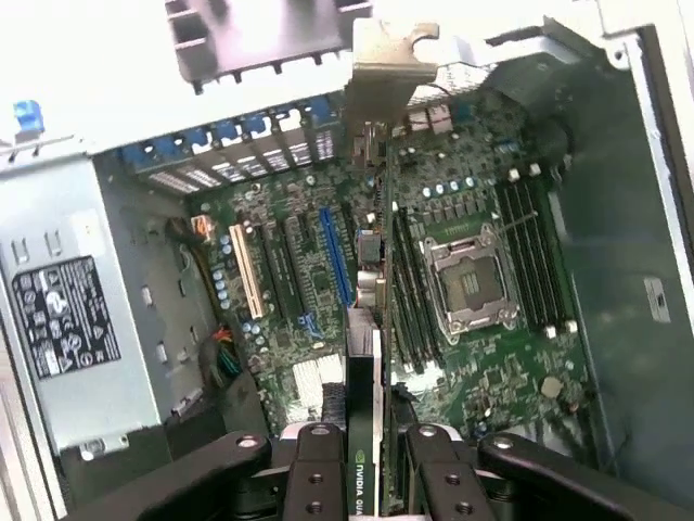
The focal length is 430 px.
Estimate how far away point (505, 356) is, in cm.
40.2
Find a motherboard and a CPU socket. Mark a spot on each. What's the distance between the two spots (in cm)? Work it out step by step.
Motherboard: at (485, 355), depth ≈ 40.1 cm
CPU socket: at (468, 268), depth ≈ 39.7 cm
Gap in the image plane ≈ 8.4 cm
Depth gap = 40.1 − 39.7 = 0.4 cm
Distance = √(gap in the image plane² + depth gap²) = √(8.4² + 0.4²) = 8.4 cm
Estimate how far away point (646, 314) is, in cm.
30.2
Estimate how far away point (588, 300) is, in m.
0.378
